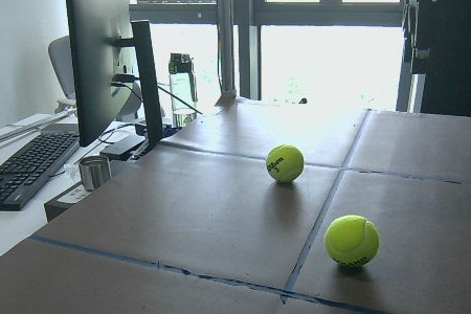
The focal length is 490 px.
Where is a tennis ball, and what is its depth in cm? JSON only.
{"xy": [352, 236], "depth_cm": 61.0}
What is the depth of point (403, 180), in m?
0.874
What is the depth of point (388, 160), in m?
0.954
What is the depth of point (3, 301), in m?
0.591
